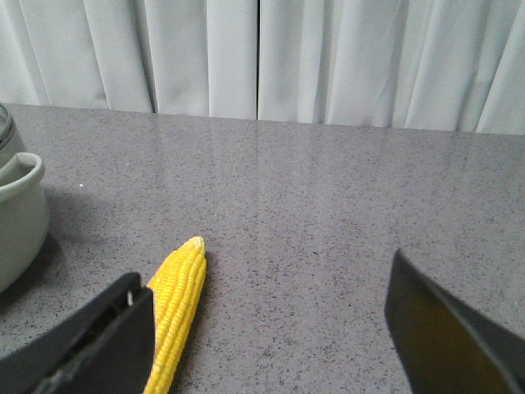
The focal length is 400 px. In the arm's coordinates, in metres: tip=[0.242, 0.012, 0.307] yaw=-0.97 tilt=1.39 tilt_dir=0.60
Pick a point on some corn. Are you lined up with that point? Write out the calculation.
Corn: at (177, 321)
Going straight down, the gripper lands: below the image
Error right in the image: about -0.070 m
Error up in the image: about 0.130 m
Image right, in the arm's axes = (cos(yaw), sin(yaw)) = (cos(-0.97), sin(-0.97)) = (0.565, -0.825)
Image up, in the arm's axes = (-sin(yaw), cos(yaw)) = (0.825, 0.565)
Move = error right * image right + error up * image up = -0.070 * (0.565, -0.825) + 0.130 * (0.825, 0.565) = (0.068, 0.131) m
New position = tip + move = (0.242, 0.012) + (0.068, 0.131) = (0.310, 0.143) m
Distance to move = sqrt(0.068^2 + 0.131^2) = 0.148 m
Lined up (within 0.02 m)? 0.148 >= 0.02, so no
